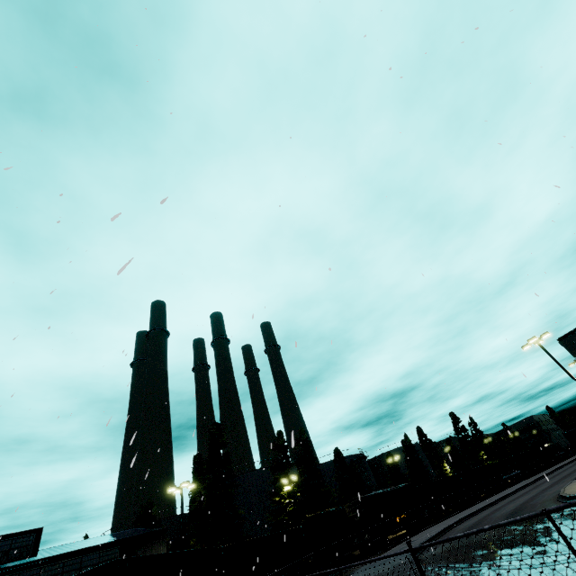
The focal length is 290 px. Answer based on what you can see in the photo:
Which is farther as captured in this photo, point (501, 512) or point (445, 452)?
point (445, 452)

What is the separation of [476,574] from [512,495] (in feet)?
134

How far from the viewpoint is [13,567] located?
21375 millimetres

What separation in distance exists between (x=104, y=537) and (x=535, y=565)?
38.3 meters

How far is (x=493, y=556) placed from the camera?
43.5 feet

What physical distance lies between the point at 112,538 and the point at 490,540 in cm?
3163

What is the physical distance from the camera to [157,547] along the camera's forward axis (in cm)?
2661

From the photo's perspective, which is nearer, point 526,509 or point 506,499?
point 526,509

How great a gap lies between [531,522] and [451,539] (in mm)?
22077

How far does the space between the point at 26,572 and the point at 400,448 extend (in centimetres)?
6975

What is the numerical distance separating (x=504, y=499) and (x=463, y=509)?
8478 millimetres

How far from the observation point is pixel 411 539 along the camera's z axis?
30.6 metres

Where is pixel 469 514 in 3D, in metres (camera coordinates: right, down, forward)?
(20.31, 25.35, 32.25)

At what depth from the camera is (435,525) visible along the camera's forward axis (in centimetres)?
3734

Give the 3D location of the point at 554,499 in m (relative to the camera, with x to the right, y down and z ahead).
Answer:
(20.89, 16.52, 22.55)

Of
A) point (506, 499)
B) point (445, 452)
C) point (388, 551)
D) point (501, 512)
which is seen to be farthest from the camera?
point (445, 452)

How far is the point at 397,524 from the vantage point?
33875 millimetres

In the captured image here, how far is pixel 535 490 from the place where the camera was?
1347 inches

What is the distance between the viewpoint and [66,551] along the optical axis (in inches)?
949

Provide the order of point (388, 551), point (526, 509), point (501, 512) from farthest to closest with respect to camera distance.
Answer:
point (388, 551) → point (501, 512) → point (526, 509)

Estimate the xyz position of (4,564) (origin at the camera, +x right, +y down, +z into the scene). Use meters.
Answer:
(-22.66, 22.09, 22.98)

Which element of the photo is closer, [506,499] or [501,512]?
[501,512]

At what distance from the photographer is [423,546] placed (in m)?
3.68
